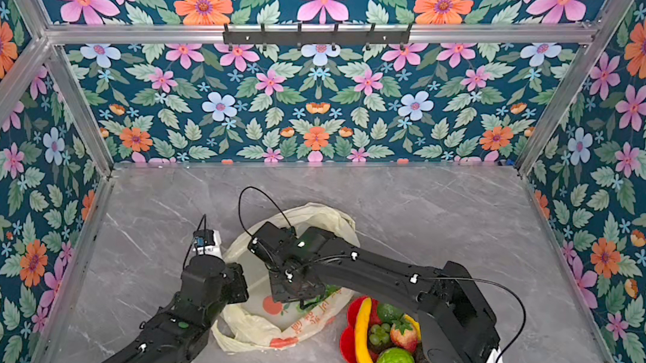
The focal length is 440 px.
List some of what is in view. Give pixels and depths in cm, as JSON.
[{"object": "black hook rail", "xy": [299, 37], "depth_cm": 93.2}]
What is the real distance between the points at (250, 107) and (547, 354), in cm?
87.1
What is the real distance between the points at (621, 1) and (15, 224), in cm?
131.1
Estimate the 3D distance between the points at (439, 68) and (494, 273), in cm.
49.9
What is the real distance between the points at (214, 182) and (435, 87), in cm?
62.1
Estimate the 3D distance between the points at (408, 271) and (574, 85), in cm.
77.3
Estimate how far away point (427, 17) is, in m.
0.940
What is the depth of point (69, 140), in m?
1.107
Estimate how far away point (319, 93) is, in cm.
109.4
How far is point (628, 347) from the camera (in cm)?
90.1
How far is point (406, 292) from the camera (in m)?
0.564
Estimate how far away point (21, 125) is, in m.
0.909
